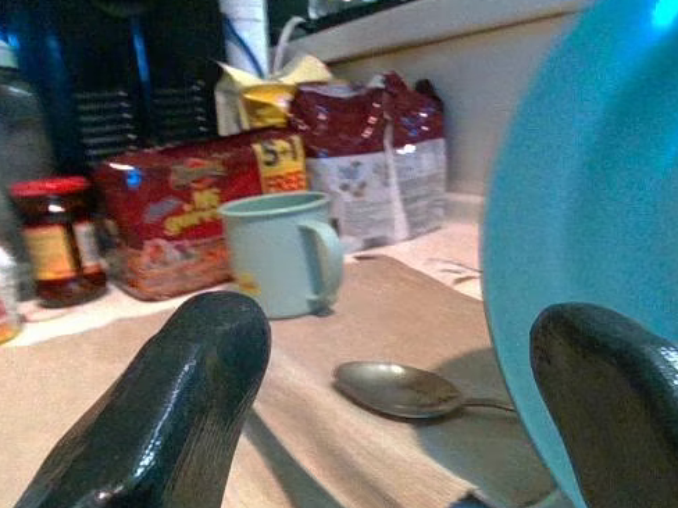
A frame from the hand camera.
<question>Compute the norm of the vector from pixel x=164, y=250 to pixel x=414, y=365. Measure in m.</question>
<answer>Roughly 0.257 m</answer>
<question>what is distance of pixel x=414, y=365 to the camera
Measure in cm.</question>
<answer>Roughly 30.9 cm</answer>
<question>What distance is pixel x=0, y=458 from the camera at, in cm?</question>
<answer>Roughly 26.4 cm</answer>
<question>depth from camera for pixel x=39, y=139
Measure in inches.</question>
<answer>Roughly 20.8 in</answer>
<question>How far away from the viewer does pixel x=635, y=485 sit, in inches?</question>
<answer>Roughly 2.8 in</answer>
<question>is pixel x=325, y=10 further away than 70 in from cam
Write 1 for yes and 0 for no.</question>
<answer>0</answer>
